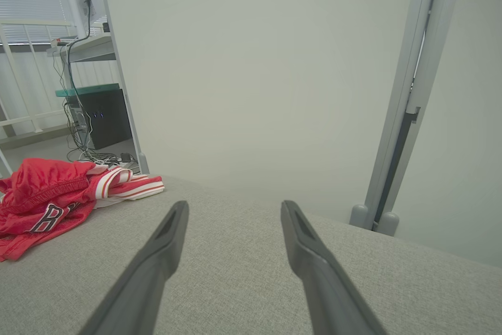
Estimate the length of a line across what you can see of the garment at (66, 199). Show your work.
Actual span ~ 11.5 cm
Opposite edges: (48, 160), (78, 224)
Span in the image = sqrt((78 - 48)**2 + (224 - 160)**2) = 71 px
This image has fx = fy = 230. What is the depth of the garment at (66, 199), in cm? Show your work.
Distance = focal length * actual span / span in the image = 230 * 11.5 / 71 = 37.3 cm
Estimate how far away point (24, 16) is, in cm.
219.9
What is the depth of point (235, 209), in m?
0.412
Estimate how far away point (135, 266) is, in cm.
6.9
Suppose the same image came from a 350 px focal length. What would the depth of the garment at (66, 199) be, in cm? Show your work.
Distance = focal length * actual span / span in the image = 350 * 11.5 / 71 = 56.7 cm
